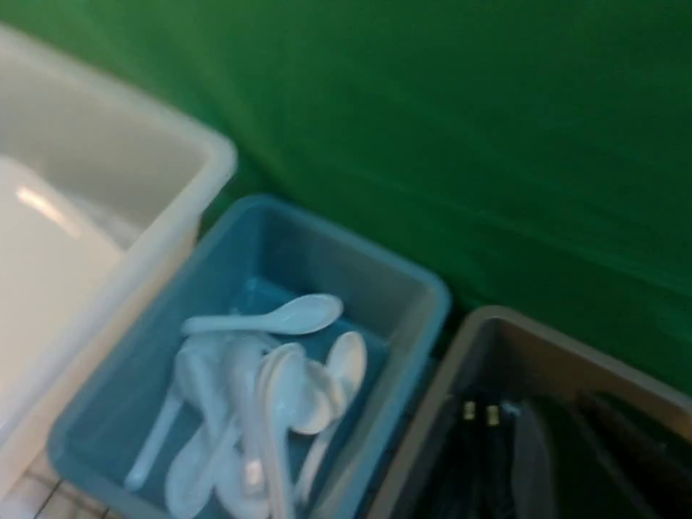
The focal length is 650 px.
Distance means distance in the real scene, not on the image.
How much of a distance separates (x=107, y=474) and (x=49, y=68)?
359mm

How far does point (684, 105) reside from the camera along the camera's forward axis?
38.8 centimetres

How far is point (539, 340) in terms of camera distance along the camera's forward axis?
1.880ft

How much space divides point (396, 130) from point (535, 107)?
0.105 m

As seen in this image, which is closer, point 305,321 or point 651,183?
point 651,183

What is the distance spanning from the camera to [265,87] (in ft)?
1.697

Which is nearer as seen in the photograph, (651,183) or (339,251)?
(651,183)

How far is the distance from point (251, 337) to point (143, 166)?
7.55 inches

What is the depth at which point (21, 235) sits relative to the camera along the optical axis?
0.638 metres

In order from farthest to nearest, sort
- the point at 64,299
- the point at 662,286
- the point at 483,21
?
1. the point at 64,299
2. the point at 662,286
3. the point at 483,21

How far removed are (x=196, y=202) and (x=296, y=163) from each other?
0.093 metres

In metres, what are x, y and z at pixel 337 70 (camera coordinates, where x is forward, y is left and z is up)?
(0.475, 0.006, 0.137)

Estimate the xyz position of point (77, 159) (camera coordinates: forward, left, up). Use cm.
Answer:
(65.6, 27.0, 10.0)

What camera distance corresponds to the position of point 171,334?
0.555 meters

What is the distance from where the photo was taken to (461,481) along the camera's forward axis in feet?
1.899

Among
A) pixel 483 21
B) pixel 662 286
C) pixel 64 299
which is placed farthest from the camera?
pixel 64 299

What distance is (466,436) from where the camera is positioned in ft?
1.969

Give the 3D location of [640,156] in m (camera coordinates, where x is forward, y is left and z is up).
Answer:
(0.424, -0.187, 0.065)

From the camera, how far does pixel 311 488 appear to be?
0.545 meters

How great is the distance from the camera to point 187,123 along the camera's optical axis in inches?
22.71

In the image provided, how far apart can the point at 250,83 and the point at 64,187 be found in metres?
0.273

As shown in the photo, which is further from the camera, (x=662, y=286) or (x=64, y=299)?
(x=64, y=299)

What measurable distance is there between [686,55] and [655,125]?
48 millimetres
